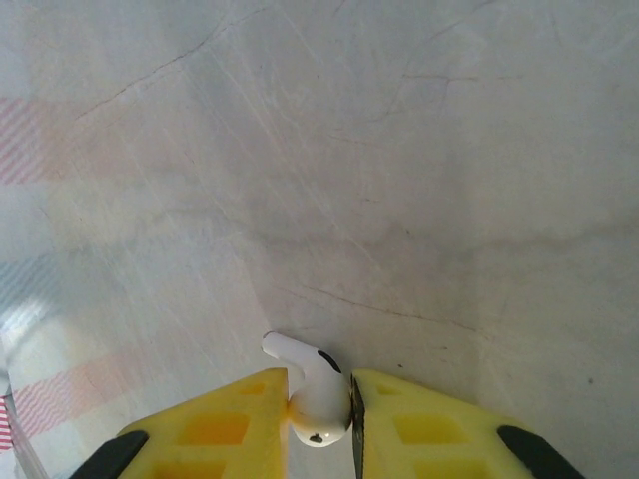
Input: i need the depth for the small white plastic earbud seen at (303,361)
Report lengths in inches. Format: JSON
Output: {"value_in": 4}
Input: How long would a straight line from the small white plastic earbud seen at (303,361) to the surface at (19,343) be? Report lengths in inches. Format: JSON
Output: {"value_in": 14}
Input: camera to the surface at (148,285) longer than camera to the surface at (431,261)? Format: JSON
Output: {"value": true}
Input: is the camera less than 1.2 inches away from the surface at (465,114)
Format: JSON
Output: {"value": false}
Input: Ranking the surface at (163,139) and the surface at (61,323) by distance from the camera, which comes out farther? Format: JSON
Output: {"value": "surface at (61,323)"}
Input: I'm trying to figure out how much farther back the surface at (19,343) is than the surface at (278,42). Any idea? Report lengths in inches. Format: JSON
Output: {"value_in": 10}
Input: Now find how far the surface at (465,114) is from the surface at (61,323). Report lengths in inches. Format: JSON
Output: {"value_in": 11}
